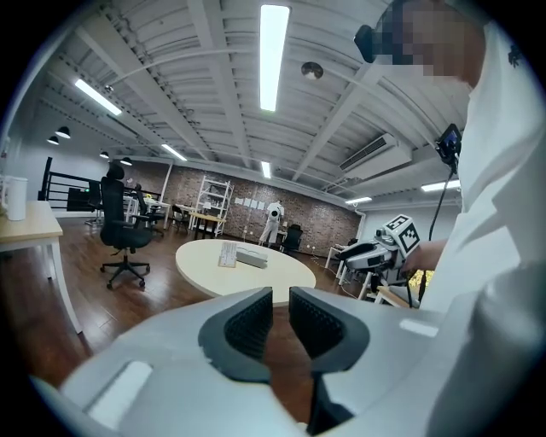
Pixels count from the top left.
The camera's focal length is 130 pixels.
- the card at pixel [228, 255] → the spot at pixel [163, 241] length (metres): 2.7
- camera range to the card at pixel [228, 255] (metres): 0.7
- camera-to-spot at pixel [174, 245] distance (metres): 2.3
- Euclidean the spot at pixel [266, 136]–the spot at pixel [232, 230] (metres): 3.2
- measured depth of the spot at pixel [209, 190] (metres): 4.3
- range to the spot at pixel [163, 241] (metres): 2.3
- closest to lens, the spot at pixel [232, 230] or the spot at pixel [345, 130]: spot at pixel [345, 130]
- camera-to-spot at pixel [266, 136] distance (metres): 2.7
